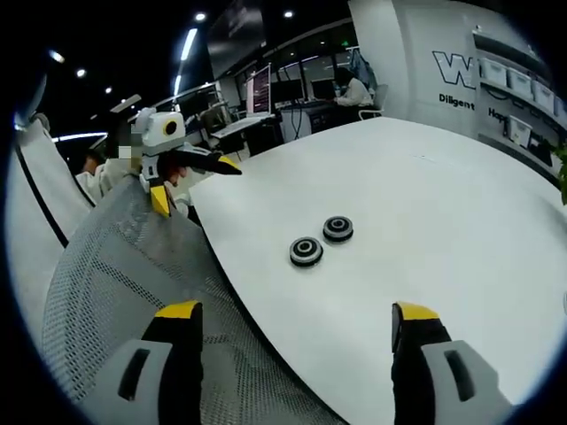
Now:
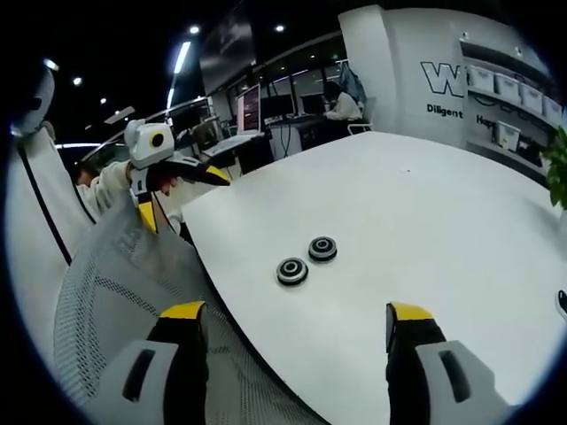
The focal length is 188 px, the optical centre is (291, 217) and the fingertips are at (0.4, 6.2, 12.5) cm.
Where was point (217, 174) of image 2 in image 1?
[229, 163]
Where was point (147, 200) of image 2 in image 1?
[158, 184]
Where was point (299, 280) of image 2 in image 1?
[313, 261]
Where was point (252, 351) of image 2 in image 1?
[260, 336]
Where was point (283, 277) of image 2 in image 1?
[296, 257]
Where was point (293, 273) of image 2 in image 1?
[307, 253]
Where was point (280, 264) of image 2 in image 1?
[293, 243]
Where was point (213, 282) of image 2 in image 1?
[220, 263]
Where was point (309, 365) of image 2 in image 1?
[321, 354]
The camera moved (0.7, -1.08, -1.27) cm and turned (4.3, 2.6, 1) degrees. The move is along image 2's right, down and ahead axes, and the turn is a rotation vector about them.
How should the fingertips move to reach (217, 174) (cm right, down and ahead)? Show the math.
Same point in image 1: (229, 163)
Lens distortion: small
With the camera's turn undone = (229, 163) rotated by (-4.3, -2.6, -1) degrees = (220, 178)
Shift in y = 178 - 174 = 4 px, too small to triangulate
Estimated depth ≈ 28.7 cm
Right of the camera ≈ -12.2 cm
Down from the camera ≈ -7.1 cm
Offset = (right, down, depth) - fingertips = (-12.2, -7.1, 28.7) - (0.4, 6.2, 12.5) = (-12.6, -13.3, 16.2) cm
Between the fingers? no
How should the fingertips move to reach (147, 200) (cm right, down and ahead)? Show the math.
Same point in image 1: (158, 184)
Lens distortion: too large to triangulate
Estimated depth ≈ 21.3 cm
Right of the camera ≈ -20.9 cm
Down from the camera ≈ -2.5 cm
Offset = (right, down, depth) - fingertips = (-20.9, -2.5, 21.3) - (0.4, 6.2, 12.5) = (-21.3, -8.7, 8.8) cm
Between the fingers? no
